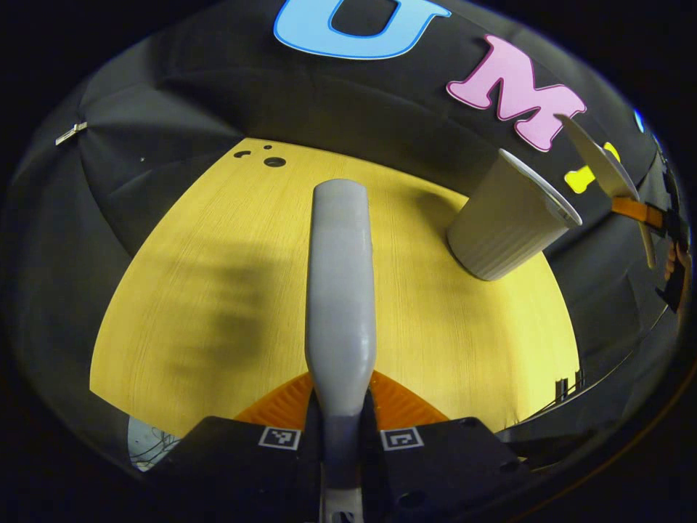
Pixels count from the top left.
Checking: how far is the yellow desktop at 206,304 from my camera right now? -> 26.6 cm, roughly.
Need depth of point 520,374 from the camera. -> Around 31.4 cm.
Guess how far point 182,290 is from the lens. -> 26.6 cm.
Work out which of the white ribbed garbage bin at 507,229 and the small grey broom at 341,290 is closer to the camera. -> The small grey broom is nearer the lens.
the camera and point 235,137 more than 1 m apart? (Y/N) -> N.
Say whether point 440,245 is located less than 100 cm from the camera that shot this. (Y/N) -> Y.
